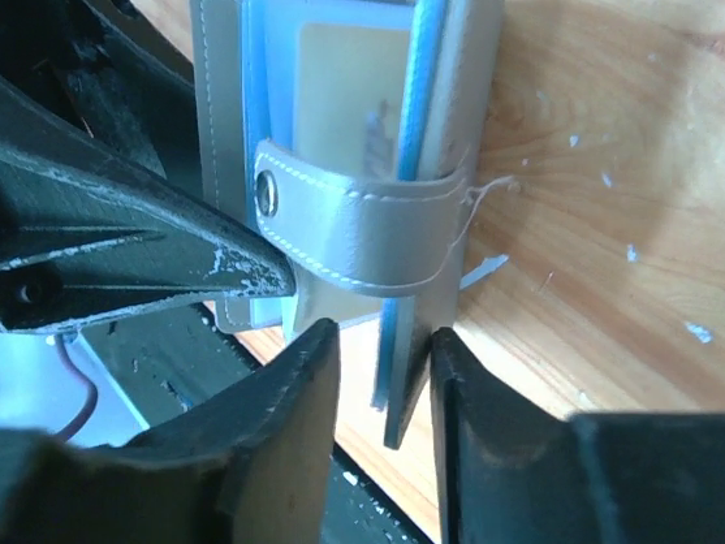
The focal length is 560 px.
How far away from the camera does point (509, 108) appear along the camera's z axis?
162 millimetres

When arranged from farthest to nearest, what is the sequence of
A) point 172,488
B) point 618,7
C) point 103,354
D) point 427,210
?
point 103,354 → point 618,7 → point 427,210 → point 172,488

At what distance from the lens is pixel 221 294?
0.155 meters

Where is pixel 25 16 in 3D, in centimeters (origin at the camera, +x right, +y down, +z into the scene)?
(-9.2, -7.0, 15.8)

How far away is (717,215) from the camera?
129 millimetres

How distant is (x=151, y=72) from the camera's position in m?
0.161

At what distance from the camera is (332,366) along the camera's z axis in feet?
0.452

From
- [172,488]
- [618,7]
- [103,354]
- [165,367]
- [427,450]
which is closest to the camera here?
[172,488]

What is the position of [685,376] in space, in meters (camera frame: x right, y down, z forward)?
(0.086, 0.028, 0.143)

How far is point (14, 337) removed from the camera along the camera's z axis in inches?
23.15

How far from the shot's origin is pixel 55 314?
0.163 meters

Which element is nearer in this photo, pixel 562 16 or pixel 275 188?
pixel 275 188

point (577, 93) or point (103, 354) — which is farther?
point (103, 354)

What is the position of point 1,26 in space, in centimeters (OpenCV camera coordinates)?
(-9.5, -6.5, 15.4)

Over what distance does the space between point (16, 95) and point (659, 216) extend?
0.156 meters

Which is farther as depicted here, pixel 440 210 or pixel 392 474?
pixel 392 474

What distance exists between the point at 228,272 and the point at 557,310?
9.6cm

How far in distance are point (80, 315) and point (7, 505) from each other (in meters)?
0.136

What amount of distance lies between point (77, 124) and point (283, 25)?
0.276 ft

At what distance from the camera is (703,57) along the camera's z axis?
4.89 inches

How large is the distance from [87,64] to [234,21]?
56 millimetres

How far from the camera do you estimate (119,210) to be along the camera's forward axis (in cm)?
14.1

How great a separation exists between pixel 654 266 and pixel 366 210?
0.274ft
